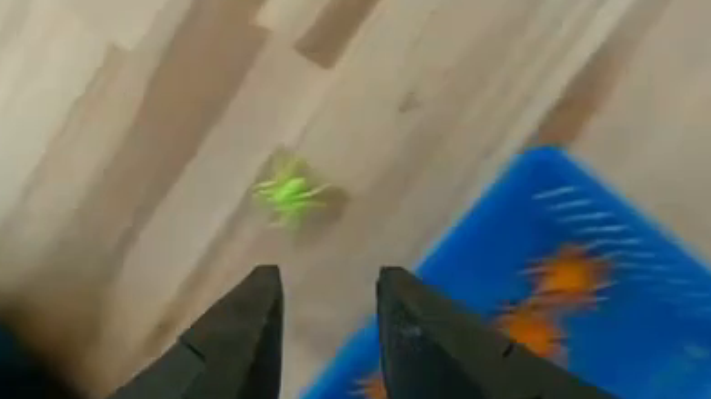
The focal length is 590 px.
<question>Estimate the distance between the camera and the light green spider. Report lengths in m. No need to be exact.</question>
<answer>0.28</answer>
